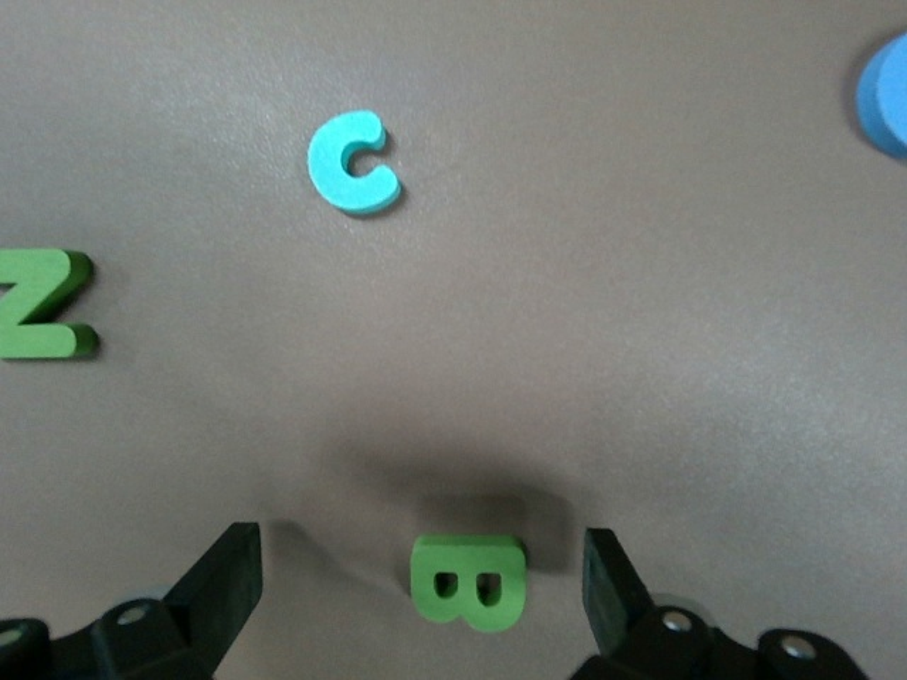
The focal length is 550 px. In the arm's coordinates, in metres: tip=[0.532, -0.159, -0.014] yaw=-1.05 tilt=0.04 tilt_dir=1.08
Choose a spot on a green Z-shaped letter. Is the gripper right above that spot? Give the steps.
Green Z-shaped letter: pixel (43, 303)
Going straight down, the gripper lands at: (423, 553)
Offset right in the picture ≈ -0.101 m
Offset up in the picture ≈ 0.077 m
Picture right, in the arm's axes = (cos(yaw), sin(yaw)) = (cos(-1.05), sin(-1.05)) = (0.498, -0.867)
Picture up, in the arm's axes = (-sin(yaw), cos(yaw)) = (0.867, 0.498)
Move = offset right × picture right + offset up × picture up = -0.101 × (0.498, -0.867) + 0.077 × (0.867, 0.498) = (0.016, 0.126) m
New position = tip + move = (0.532, -0.159) + (0.016, 0.126) = (0.548, -0.033) m
Distance to move = √(0.016² + 0.126²) = 0.127 m
Lined up (within 0.02 m)? 0.127 ≥ 0.02, so no
